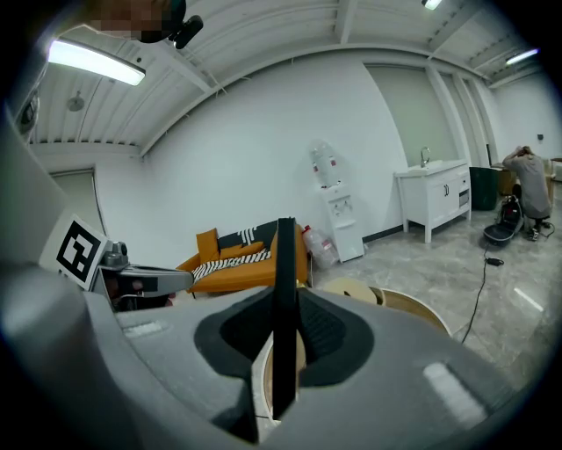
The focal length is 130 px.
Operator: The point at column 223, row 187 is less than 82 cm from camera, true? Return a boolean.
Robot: false
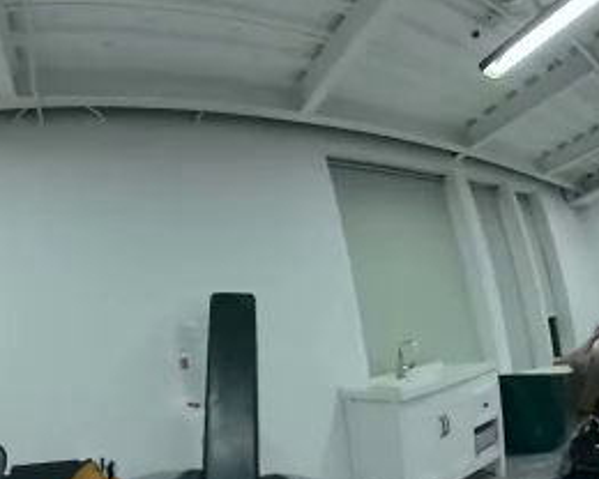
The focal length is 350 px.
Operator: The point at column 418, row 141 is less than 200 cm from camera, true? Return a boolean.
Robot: false
